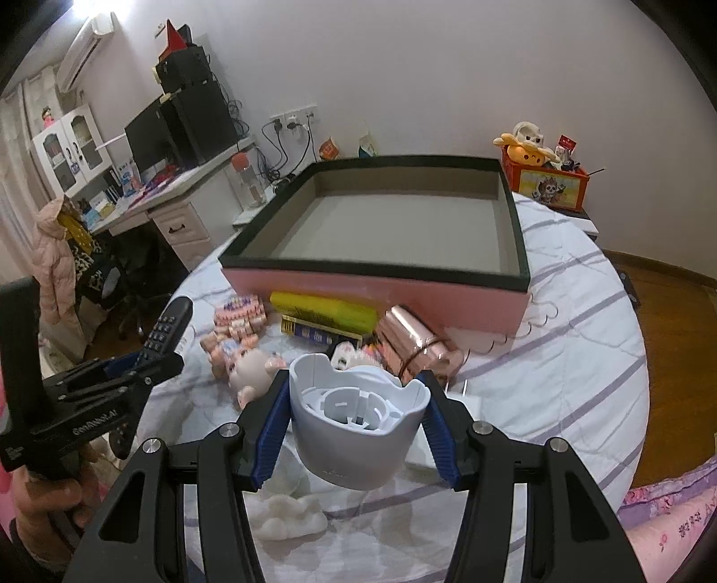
- the surface at column 339, row 175 distance to camera: 38.8 cm
- the surface at column 184, row 287 depth value: 34.0 cm
- the surface at column 434, row 407 camera depth: 8.9 cm
- estimated depth of the surface at column 565, row 193: 72.5 cm
- the surface at column 265, row 88 depth value: 92.5 cm
